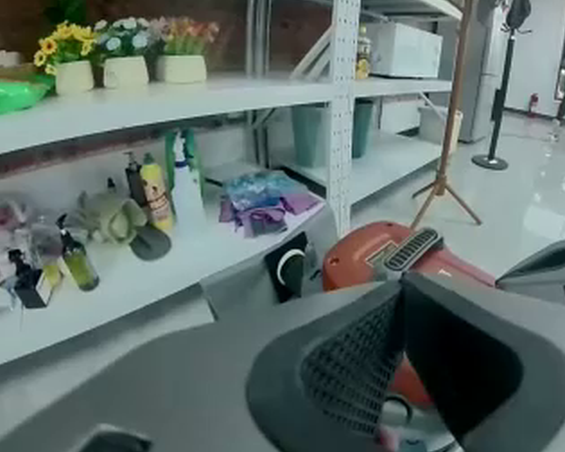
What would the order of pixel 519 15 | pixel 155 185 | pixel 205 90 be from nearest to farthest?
pixel 205 90 → pixel 155 185 → pixel 519 15

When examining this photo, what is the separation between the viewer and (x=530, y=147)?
1.785 meters

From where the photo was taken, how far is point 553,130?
233.7 cm

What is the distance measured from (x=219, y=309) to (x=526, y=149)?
2.798m

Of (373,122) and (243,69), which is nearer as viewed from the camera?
(243,69)

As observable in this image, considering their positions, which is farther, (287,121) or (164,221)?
(287,121)

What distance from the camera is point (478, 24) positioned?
1355mm

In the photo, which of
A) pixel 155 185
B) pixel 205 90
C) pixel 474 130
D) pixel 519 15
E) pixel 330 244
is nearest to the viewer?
pixel 330 244

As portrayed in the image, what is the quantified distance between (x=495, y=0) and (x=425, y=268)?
0.998m

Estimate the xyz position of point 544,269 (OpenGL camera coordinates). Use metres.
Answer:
(0.233, -0.060, -0.180)

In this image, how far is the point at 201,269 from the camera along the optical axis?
79.6 cm

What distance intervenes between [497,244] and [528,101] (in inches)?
174.95

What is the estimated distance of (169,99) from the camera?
571mm

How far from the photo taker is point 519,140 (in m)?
1.997

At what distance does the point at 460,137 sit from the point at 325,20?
1.610 m

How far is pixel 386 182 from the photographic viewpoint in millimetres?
1136

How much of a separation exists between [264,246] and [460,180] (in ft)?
4.254

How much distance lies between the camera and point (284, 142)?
57.31 inches

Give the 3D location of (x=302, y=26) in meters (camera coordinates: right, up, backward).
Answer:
(0.023, 1.050, -1.235)

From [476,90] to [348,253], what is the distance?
225.2 cm

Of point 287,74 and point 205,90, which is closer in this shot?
point 205,90

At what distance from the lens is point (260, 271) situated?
45.3cm

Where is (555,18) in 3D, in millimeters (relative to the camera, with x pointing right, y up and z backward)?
(4182, 3305, -1957)
